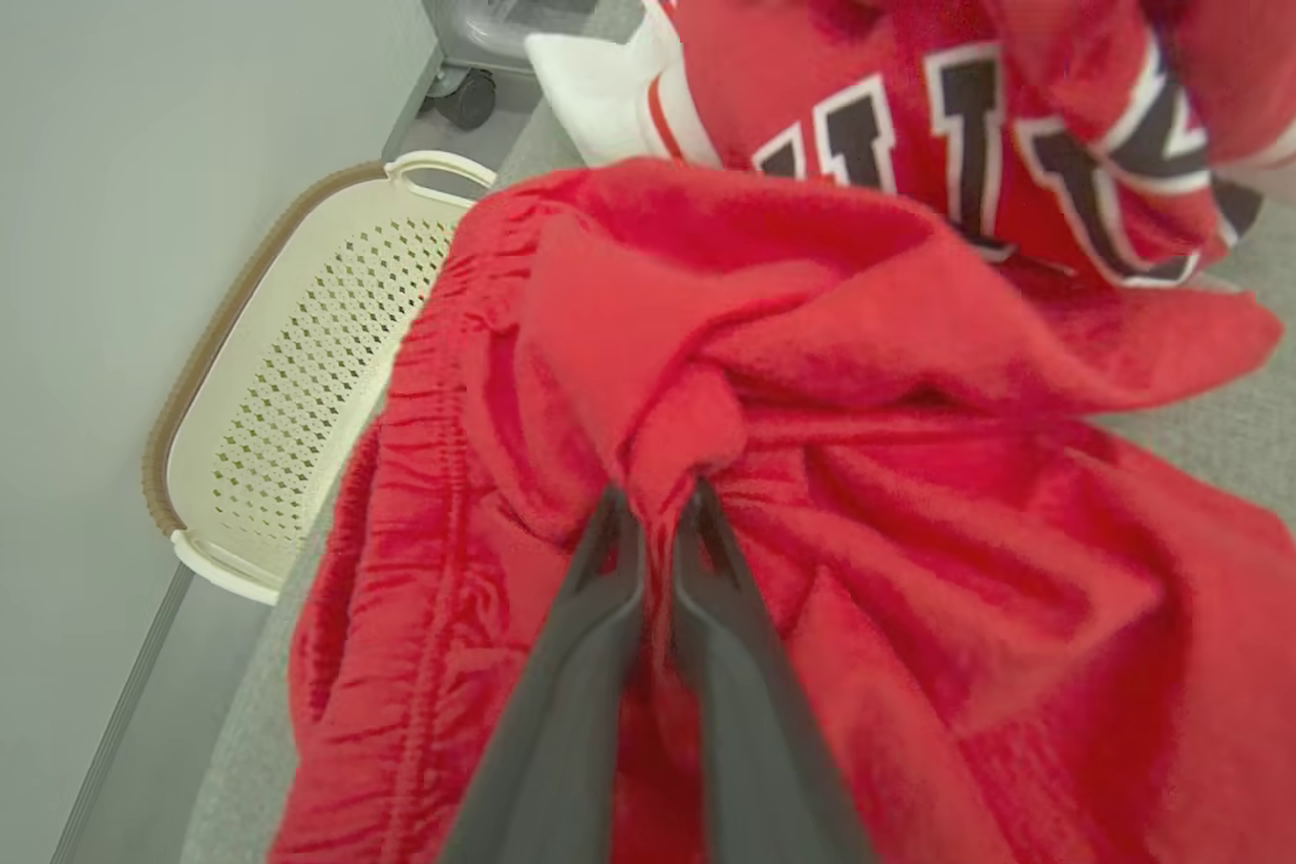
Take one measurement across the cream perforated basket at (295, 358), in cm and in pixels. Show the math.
Real span ≈ 33.0 cm
Edge pixels: (187, 564), (402, 156)
Apparent span = sqrt((402 - 187)^2 + (564 - 156)^2) = 461 px
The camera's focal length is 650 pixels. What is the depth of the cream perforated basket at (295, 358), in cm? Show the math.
Depth = focal length * real span / apparent span = 650 * 33.0 / 461 = 46.5 cm
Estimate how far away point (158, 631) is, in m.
0.475
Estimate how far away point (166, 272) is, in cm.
41.2
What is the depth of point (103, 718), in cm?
44.8
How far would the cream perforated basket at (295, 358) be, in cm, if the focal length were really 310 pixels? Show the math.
Depth = focal length * real span / apparent span = 310 * 33.0 / 461 = 22.2 cm
